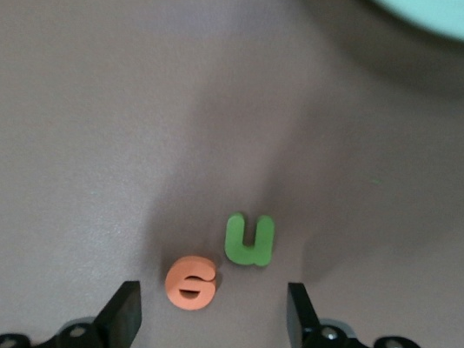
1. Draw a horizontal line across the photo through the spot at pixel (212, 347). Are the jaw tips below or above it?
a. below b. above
b.
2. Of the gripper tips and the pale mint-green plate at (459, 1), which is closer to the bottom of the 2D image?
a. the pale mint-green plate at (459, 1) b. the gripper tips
b.
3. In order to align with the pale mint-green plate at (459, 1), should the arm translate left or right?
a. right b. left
a.
